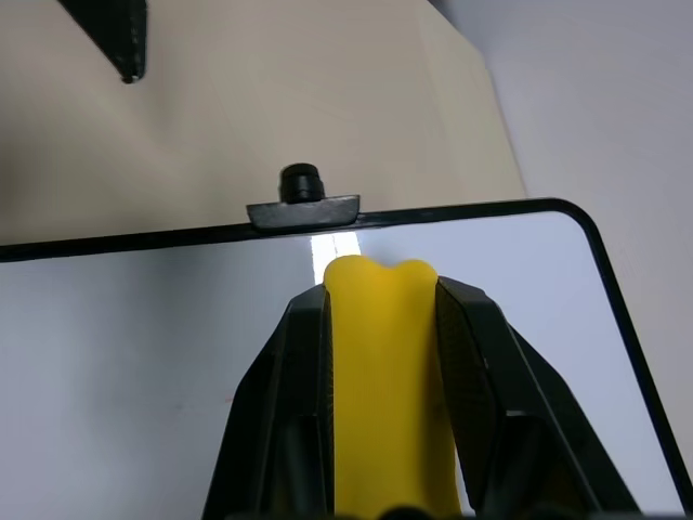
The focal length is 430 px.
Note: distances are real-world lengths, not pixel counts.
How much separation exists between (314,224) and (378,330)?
37 mm

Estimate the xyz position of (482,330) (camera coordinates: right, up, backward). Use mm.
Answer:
(24, -12, -74)

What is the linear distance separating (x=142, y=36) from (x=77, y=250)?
0.177 ft

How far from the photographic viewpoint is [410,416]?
0.09m

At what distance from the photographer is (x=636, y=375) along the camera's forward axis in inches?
4.83

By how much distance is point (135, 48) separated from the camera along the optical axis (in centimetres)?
9.6

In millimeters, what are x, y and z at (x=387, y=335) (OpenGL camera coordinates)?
(10, -17, -95)

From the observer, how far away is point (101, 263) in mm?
106

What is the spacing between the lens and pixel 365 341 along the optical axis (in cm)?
9.4

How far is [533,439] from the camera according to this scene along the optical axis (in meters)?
0.06

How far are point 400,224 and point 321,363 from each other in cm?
6.7

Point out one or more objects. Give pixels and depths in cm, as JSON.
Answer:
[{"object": "yellow eraser", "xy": [386, 367], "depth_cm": 9.3}]

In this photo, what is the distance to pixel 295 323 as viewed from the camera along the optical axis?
0.258 feet

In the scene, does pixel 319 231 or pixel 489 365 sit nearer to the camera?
pixel 489 365

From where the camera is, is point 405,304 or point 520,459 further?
point 405,304

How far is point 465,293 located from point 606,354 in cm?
6.5

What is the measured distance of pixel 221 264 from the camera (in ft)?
0.38
